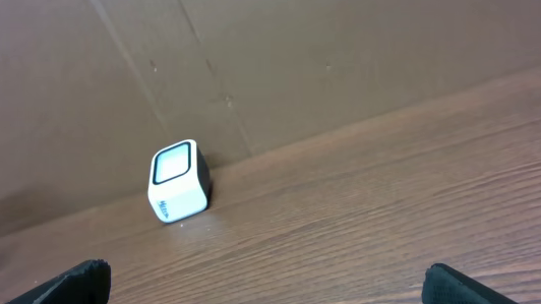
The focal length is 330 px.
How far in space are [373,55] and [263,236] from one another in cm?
34.7

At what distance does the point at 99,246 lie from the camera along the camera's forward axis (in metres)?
0.568

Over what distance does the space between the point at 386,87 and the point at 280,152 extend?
0.220 metres

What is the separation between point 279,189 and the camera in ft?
1.660

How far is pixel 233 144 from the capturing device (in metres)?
0.654

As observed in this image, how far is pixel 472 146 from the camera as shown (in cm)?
41.5

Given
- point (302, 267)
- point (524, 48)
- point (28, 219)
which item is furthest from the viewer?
point (28, 219)

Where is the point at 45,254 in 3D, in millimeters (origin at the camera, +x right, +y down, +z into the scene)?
(-438, 200, 627)

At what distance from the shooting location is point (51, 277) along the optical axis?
21.22 inches

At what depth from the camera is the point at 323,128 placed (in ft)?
2.021

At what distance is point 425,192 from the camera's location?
0.375 meters

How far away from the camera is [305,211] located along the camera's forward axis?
0.429 metres

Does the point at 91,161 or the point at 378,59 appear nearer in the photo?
the point at 378,59

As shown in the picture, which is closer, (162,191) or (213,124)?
(162,191)

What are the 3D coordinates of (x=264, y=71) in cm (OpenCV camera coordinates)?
(-1.0, -14.0, 58.1)

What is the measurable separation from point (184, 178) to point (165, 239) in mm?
98

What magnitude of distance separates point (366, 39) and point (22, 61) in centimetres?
63.7

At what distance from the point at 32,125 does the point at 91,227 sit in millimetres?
254

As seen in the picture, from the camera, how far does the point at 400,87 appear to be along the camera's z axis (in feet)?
1.861

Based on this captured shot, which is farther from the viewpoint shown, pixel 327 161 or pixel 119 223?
pixel 119 223

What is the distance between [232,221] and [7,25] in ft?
1.809

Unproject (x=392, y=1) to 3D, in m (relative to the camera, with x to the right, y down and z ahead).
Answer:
(0.187, -0.231, 0.510)

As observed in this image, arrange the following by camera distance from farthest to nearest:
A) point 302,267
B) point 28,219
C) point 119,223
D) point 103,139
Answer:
point 28,219 → point 103,139 → point 119,223 → point 302,267
